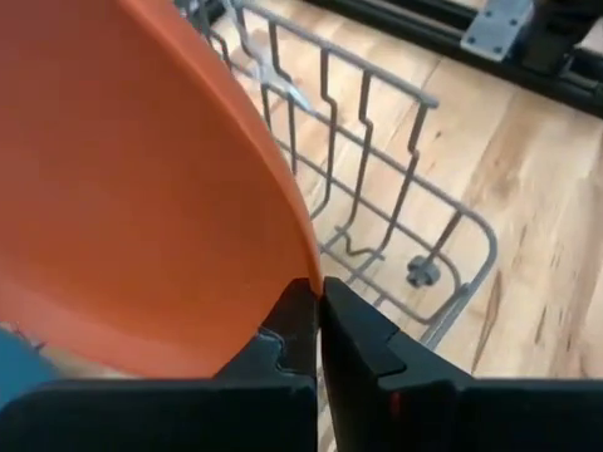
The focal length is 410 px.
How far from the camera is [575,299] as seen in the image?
0.357m

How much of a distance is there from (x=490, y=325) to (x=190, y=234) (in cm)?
29.6

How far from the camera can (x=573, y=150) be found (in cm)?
43.2

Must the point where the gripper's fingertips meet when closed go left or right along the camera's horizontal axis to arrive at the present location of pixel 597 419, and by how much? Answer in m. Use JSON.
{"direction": "right", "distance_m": 0.022}

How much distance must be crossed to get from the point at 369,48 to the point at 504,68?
153mm

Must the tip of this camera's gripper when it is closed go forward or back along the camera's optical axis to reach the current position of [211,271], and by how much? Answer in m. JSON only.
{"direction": "forward", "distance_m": 0.034}

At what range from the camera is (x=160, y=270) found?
15.5 cm

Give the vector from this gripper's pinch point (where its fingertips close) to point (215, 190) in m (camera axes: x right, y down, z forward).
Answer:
(-0.031, -0.031, 0.009)

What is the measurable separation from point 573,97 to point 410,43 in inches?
7.46

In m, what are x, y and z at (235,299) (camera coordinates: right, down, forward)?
(-0.023, 0.026, 0.143)

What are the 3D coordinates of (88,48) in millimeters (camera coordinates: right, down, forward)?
(-54, -45, 100)

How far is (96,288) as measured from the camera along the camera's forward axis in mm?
170

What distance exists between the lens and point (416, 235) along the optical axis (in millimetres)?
382

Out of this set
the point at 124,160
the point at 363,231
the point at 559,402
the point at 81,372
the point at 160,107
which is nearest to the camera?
the point at 559,402

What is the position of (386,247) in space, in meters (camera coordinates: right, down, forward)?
(0.077, 0.020, 0.376)

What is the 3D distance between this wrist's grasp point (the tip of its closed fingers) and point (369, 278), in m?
0.260

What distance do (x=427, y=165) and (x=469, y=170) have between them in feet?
0.136

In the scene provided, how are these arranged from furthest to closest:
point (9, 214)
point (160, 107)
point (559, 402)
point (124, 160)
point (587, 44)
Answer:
point (587, 44) → point (9, 214) → point (124, 160) → point (160, 107) → point (559, 402)

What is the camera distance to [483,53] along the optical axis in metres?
0.467

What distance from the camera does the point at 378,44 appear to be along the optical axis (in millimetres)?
501

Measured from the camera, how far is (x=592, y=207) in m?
0.400

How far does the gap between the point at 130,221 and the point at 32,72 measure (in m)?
0.056

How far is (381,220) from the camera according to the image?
0.389m

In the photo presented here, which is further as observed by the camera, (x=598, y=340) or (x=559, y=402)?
(x=598, y=340)

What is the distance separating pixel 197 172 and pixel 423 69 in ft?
1.432

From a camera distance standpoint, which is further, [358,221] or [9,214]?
[358,221]
